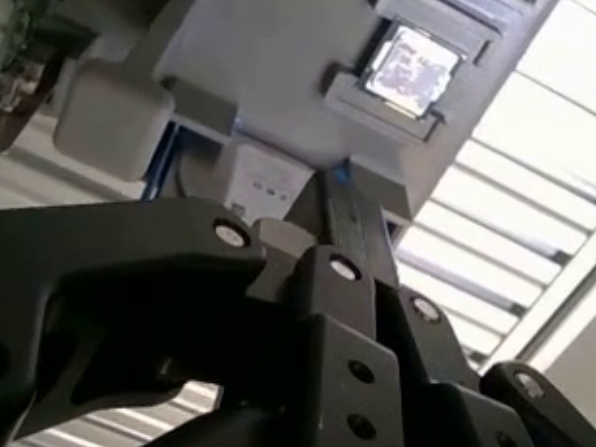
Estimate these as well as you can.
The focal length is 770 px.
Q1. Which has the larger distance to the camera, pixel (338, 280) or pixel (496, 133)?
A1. Pixel (496, 133) is further away.

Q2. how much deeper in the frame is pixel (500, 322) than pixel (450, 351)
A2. Just about 322 millimetres.

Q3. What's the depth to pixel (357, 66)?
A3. The depth is 355 millimetres.

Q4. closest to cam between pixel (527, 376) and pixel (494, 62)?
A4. Pretty sure it's pixel (527, 376).

